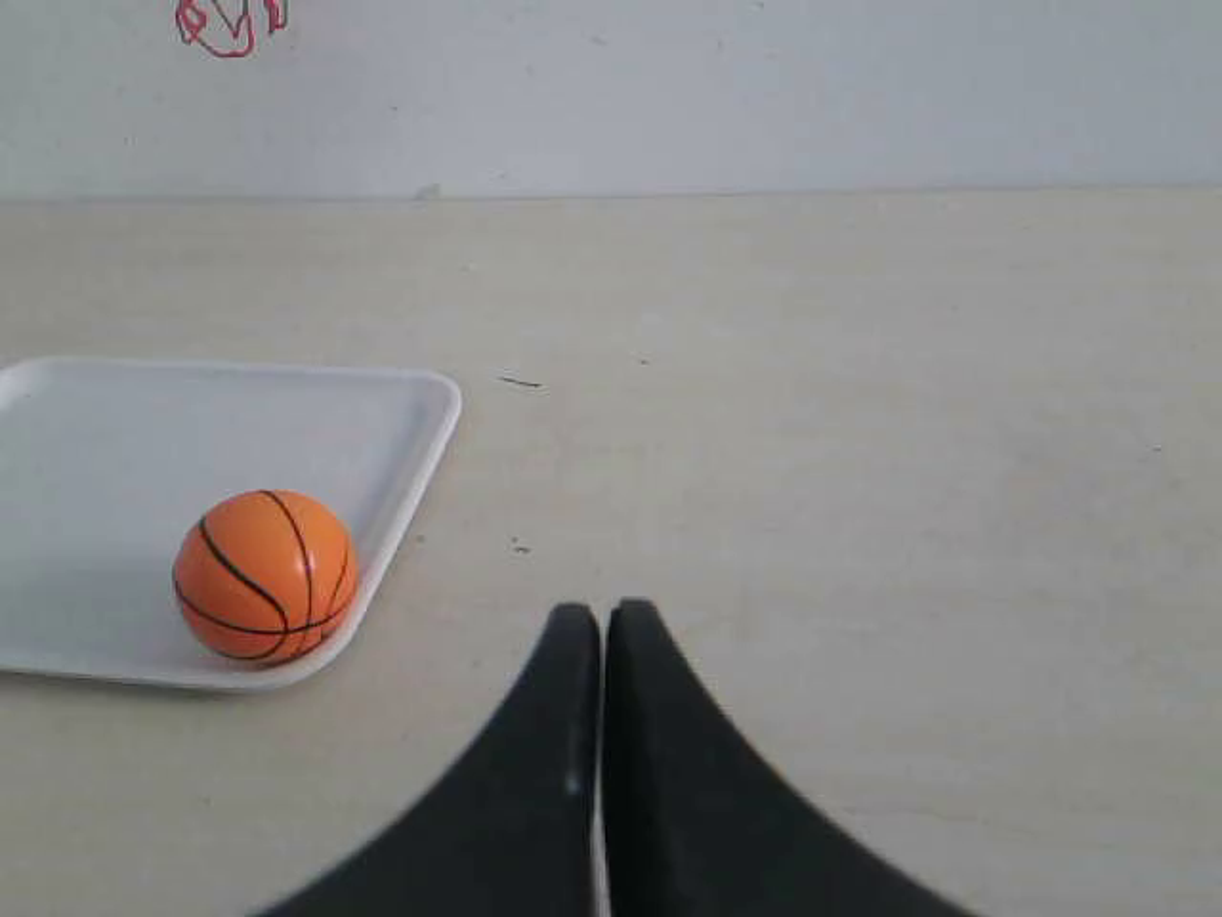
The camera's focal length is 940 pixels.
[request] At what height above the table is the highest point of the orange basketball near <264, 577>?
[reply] 5.7 cm
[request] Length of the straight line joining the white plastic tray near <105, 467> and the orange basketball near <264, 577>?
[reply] 17.9 cm
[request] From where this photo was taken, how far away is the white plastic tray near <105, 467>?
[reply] 44.4 cm
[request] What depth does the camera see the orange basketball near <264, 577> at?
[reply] 31.5 cm
